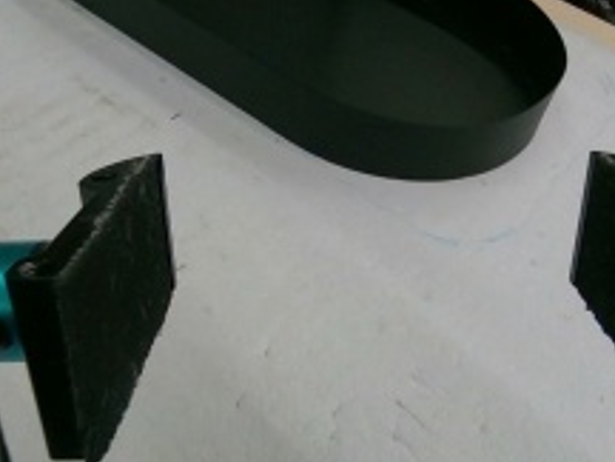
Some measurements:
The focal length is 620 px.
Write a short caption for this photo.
Black rounded tray on a scuffed white surface
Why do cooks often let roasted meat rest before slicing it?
Resting helps the meat keep more of its juices when it's cut.
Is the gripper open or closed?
The gripper is open, with its two fingers wide apart.
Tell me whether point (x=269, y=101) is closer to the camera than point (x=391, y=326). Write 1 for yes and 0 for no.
0
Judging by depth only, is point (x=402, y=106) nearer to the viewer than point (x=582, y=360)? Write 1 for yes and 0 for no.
0
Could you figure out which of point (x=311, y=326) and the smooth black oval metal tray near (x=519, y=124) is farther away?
The smooth black oval metal tray near (x=519, y=124).
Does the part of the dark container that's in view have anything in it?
No, the part of it that can be seen looks empty.
